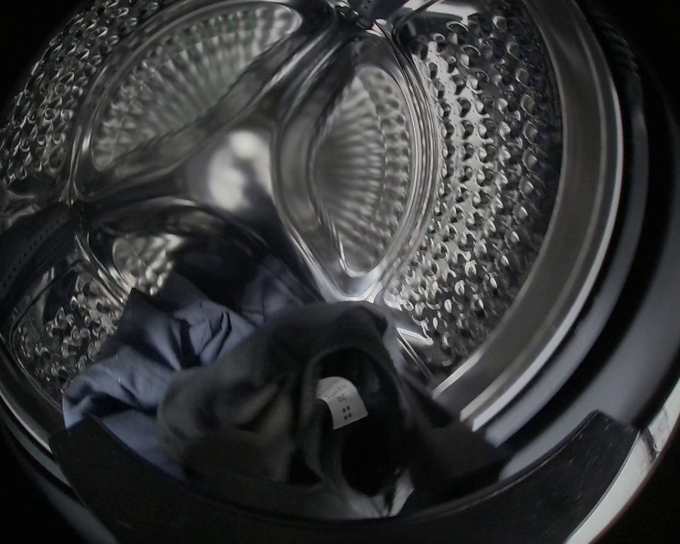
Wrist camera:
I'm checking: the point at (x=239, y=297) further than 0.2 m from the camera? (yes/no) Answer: Yes
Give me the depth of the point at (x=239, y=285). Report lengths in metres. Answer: 0.255 m
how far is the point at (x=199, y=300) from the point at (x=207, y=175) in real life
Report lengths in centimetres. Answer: 13.3 cm
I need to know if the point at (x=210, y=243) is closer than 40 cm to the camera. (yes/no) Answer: Yes
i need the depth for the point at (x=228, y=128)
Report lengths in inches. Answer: 4.9 in
